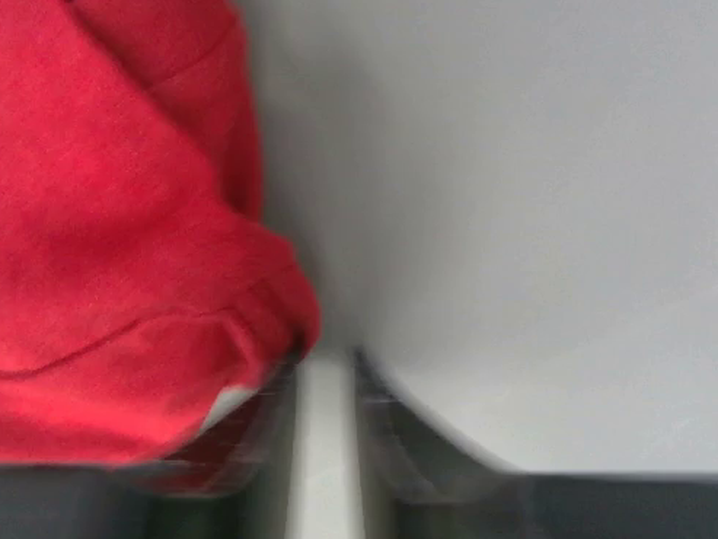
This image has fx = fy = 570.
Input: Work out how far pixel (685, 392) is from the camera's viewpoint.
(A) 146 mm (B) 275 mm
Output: A
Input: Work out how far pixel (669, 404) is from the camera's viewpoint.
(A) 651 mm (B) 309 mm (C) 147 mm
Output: C
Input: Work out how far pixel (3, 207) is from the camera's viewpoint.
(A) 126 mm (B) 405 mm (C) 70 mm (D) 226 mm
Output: A
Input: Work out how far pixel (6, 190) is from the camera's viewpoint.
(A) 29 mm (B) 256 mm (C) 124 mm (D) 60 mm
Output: C
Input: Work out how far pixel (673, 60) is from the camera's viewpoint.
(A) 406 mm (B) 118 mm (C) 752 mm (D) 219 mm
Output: B
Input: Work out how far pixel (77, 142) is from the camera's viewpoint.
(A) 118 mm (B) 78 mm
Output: A
